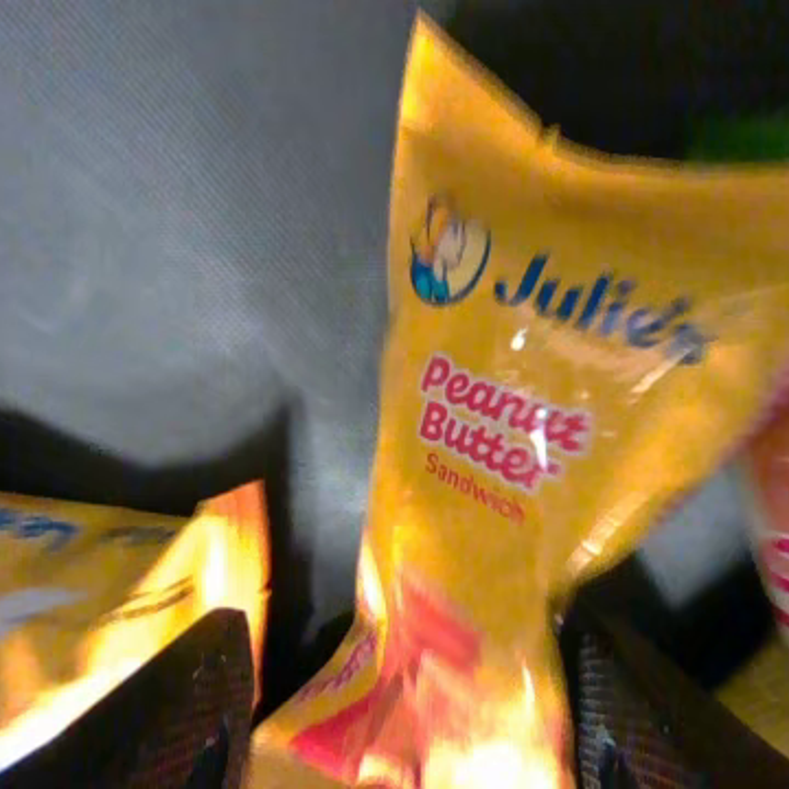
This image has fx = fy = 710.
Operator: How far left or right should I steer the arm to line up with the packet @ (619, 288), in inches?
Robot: right: 0.9
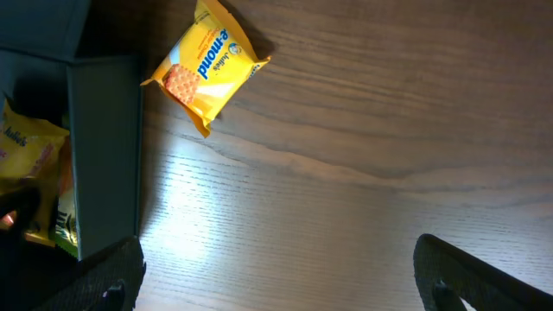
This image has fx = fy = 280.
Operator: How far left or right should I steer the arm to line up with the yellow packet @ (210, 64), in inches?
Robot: left: 1.7
